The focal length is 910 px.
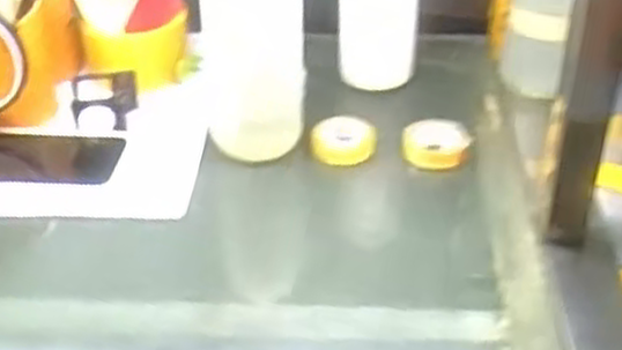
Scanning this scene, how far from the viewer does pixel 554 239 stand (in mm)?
638

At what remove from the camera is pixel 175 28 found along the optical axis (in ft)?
2.625

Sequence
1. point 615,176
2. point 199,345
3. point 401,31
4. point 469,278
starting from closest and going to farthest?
point 199,345 < point 469,278 < point 615,176 < point 401,31

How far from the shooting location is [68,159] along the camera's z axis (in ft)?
2.734

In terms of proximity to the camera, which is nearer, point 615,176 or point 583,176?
point 583,176

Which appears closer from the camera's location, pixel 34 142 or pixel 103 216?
pixel 103 216

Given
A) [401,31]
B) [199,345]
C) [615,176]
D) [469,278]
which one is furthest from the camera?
[401,31]

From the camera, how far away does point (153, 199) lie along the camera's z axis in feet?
2.216

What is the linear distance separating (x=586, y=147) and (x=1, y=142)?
1.576 ft

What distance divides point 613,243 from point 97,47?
0.457 metres

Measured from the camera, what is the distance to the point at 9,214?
26.36 inches

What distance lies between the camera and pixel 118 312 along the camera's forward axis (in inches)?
23.39

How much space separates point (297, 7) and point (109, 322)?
26.4cm

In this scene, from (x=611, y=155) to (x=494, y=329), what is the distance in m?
0.225

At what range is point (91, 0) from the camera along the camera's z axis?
0.810 meters

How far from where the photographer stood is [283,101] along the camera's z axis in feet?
2.300

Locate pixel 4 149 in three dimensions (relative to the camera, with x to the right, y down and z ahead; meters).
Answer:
(-0.268, -0.022, 0.784)

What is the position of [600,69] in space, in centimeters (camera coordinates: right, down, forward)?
(17.8, -6.5, 57.4)

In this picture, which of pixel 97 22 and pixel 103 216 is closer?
pixel 103 216

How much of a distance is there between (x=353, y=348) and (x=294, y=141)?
0.713 ft

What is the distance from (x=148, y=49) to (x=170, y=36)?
0.074ft

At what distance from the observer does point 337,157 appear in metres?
0.721

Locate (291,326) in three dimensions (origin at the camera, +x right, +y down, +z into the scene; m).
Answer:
(-0.012, 0.095, 0.576)
